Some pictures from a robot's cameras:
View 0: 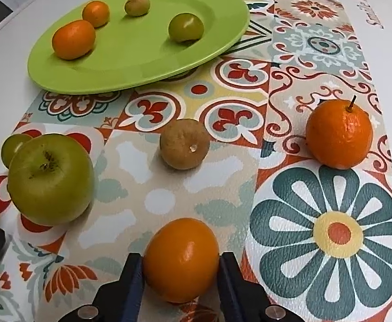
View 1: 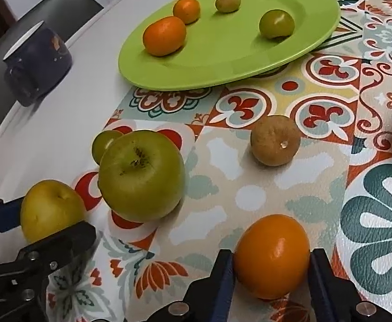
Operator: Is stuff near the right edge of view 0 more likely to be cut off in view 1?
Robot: Yes
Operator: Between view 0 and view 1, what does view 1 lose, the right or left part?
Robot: Right
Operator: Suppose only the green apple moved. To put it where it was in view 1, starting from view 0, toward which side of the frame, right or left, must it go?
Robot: Right
